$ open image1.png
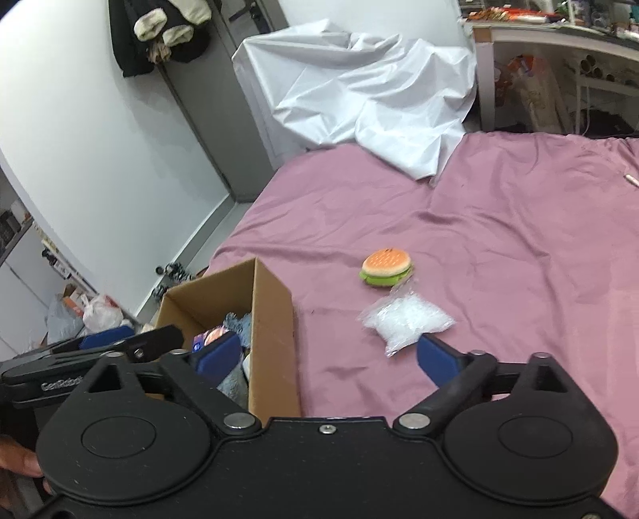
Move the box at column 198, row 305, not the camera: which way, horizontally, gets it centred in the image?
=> Right
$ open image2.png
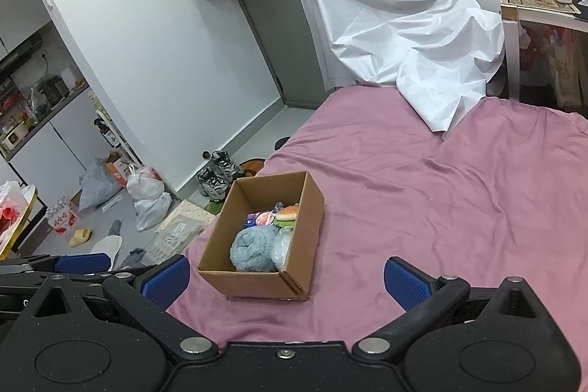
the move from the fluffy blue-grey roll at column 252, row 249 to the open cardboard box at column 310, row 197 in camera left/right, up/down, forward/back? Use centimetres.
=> 9.3cm right, 8.3cm up, 2.7cm forward
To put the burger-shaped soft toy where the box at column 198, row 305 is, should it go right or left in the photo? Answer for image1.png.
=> Left
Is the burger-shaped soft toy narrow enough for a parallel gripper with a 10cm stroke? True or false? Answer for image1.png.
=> True
